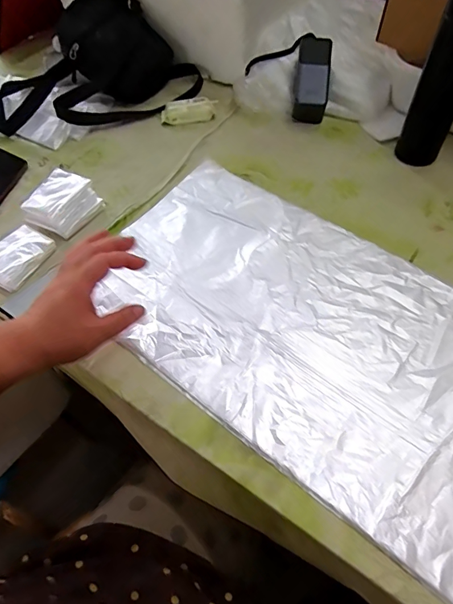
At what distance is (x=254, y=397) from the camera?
16.47 inches

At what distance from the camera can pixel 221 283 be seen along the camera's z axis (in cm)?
50.9

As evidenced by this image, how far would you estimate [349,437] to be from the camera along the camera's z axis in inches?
15.32

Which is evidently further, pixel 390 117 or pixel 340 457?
pixel 390 117

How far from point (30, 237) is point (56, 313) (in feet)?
0.789

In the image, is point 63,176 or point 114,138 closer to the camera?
point 63,176

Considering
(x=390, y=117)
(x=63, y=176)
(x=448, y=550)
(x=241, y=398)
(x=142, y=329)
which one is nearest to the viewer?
(x=448, y=550)

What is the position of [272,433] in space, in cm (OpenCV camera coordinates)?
(4.6, 13.1, 39.5)

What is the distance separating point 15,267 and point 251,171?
0.371 meters

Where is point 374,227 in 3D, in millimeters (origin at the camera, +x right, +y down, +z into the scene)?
(204, -101, 560)

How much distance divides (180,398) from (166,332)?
0.083 meters

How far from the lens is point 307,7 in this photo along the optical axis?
2.601 ft

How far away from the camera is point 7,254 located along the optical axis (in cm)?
54.1

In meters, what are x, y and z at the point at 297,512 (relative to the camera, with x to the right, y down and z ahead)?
(0.063, 0.188, 0.351)

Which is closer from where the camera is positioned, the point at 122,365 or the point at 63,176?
the point at 122,365

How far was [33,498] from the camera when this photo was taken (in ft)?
3.116

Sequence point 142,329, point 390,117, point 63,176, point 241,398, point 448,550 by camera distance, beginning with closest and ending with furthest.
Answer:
point 448,550 < point 241,398 < point 142,329 < point 63,176 < point 390,117

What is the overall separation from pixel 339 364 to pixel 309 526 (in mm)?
164

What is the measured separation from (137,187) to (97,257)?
10.60 inches

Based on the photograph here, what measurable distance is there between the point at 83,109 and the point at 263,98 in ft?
1.067

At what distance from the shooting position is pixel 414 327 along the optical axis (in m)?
0.458

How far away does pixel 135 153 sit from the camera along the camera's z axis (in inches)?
27.03

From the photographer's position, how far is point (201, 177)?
2.038ft
